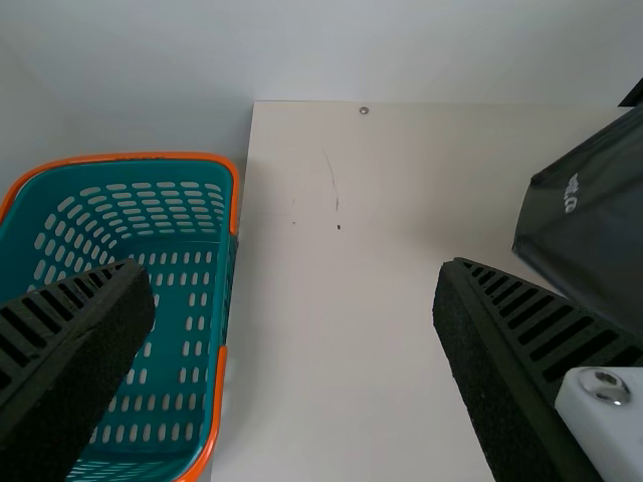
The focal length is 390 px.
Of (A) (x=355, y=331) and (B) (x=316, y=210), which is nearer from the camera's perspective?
(A) (x=355, y=331)

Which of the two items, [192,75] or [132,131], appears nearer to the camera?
[192,75]

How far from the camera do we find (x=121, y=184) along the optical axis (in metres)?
0.554

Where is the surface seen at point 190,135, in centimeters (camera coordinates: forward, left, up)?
(69.2, 23.2, 17.7)

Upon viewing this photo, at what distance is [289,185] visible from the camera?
549 millimetres

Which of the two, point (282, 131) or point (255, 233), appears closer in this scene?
point (255, 233)

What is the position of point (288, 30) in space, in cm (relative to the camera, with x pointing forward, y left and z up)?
(51.8, 4.3, 27.2)

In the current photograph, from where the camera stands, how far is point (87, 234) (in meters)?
0.580

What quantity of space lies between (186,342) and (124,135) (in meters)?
0.385

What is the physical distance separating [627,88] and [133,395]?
844mm

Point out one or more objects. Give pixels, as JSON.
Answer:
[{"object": "bag", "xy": [594, 221]}]

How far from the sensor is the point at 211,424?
0.326m

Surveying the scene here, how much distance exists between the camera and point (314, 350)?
44.2 centimetres

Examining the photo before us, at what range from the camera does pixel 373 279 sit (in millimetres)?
483

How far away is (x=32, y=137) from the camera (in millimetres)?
584

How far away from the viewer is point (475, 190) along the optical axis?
544 millimetres

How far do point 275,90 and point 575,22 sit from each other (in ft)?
1.364
